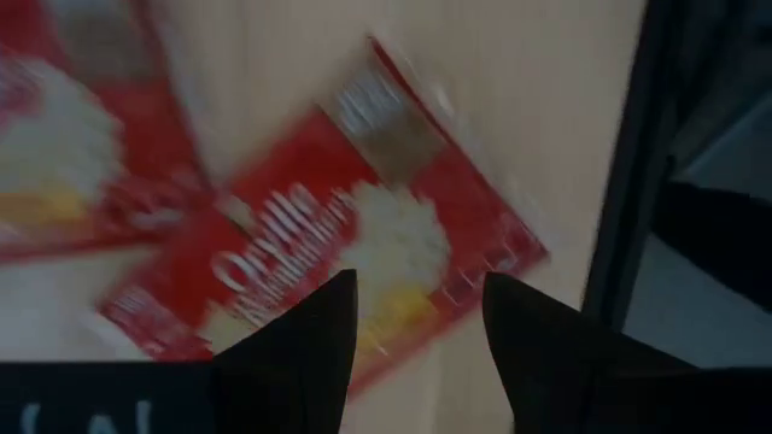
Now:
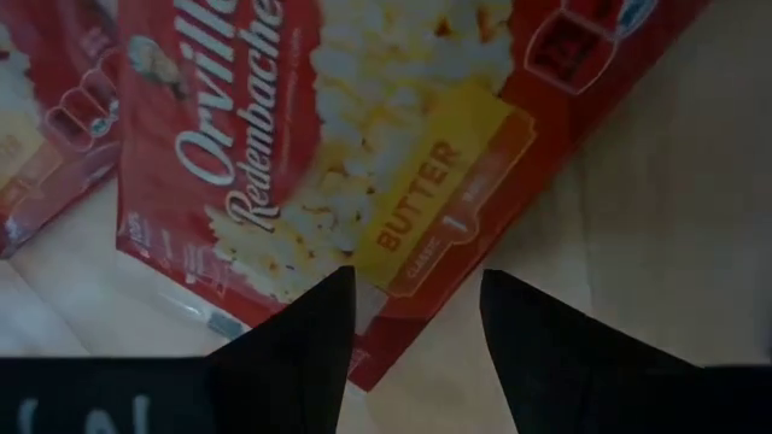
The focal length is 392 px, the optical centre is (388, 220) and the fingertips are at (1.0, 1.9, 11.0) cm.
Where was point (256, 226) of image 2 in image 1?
[248, 321]
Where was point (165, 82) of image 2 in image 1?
[237, 225]
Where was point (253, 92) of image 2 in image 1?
[297, 252]
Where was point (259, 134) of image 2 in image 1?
[287, 272]
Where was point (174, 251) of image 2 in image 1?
[156, 324]
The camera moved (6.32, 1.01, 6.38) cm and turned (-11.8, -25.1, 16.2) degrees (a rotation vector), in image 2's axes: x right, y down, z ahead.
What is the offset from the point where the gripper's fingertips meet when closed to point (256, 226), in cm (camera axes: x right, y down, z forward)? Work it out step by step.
Match in image 1: (248, 321)
Lens distortion: small
Without the rotation = (248, 321) rotated by (11.8, 25.1, -16.2) degrees = (445, 244)
Shift in x = 445 - 256 = 189 px
Pixels from centre = 445 - 388 = 57 px
Depth = (focal length × move right - pixels from centre × move ahead) / shift = (392 × 6.32 - 57 × 6.38) / 189 = (2477.44 - 363.66) / 189 = 2113.78 / 189 = 11.2 cm
Right of the camera = (x - centre x) × depth / focal length = (256 - 388) × 11.2 / 392 = -3.8 cm
Down from the camera = (y - centre y) × depth / focal length = (226 - 220) × 11.2 / 392 = 0.2 cm
Offset = (right, down, depth) - fingertips = (-3.8, 0.2, 11.2) - (1.0, 1.9, 11.0) = (-4.8, -1.7, 0.2) cm
Between the fingers? maybe
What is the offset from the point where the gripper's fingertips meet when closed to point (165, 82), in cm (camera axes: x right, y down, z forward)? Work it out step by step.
Match in image 1: (237, 225)
Lens distortion: small
Without the rotation = (237, 225) rotated by (11.8, 25.1, -16.2) degrees = (409, 162)
Shift in x = 409 - 165 = 244 px
Pixels from centre = 409 - 388 = 21 px
Depth = (focal length × move right - pixels from centre × move ahead) / shift = (392 × 6.32 - 21 × 6.38) / 244 = (2477.44 - 133.98) / 244 = 2343.46 / 244 = 9.6 cm
Right of the camera = (x - centre x) × depth / focal length = (165 - 388) × 9.6 / 392 = -5.5 cm
Down from the camera = (y - centre y) × depth / focal length = (82 - 220) × 9.6 / 392 = -3.4 cm
Offset = (right, down, depth) - fingertips = (-5.5, -3.4, 9.6) - (1.0, 1.9, 11.0) = (-6.5, -5.3, -1.4) cm
Between the fingers? no
